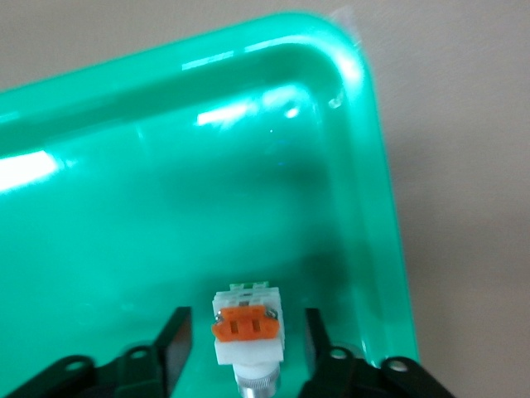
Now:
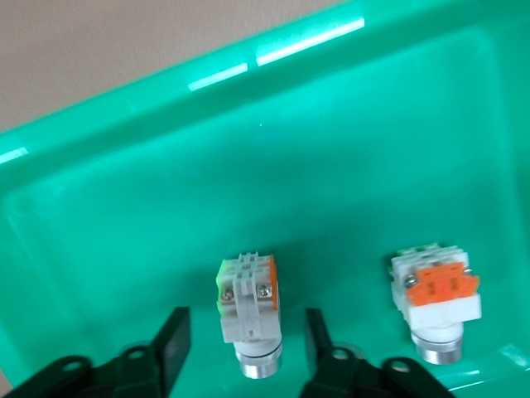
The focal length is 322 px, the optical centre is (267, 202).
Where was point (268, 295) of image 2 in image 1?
moved
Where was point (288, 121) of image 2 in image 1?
[117, 152]
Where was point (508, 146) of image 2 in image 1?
[319, 193]
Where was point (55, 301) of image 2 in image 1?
out of view
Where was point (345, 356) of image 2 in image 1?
on the gripper
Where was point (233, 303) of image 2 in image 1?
moved
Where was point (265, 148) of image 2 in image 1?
[98, 173]
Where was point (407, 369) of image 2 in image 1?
on the gripper
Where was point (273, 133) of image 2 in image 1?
[105, 161]
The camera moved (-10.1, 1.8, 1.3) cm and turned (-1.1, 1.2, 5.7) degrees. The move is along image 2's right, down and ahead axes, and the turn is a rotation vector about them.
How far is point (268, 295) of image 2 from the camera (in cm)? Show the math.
Match in image 1: it moved, so can't triangulate
Depth by eye ≈ 15.5 cm
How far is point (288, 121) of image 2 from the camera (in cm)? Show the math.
Match in image 1: (117, 152)
Lens distortion: small
Corrected for the turn = (117, 152) rotated by (1.1, -1.2, -5.7) degrees = (104, 161)
Parallax in x = 104 - 288 = -184 px
Pixels from centre = 104 - 267 = -163 px
Depth = (focal length · move right - pixels from centre · move ahead) / parallax = (322 · (-10.1) - (-163) · 1.3) / (-184) = (-3252.2 - (-211.9)) / (-184) = -3040.3 / (-184) = 16.5 cm
